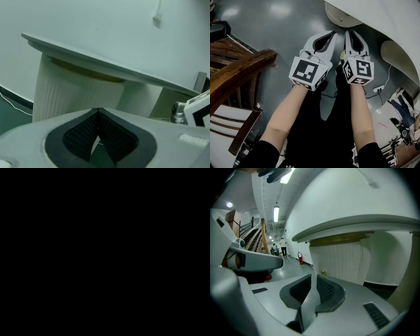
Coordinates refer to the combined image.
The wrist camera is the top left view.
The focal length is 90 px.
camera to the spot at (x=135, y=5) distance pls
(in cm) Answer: 63.7 cm
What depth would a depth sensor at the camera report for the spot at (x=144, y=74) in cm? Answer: 19.1 cm
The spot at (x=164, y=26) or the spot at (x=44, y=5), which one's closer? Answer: the spot at (x=44, y=5)
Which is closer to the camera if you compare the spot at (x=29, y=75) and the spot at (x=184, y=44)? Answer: the spot at (x=29, y=75)
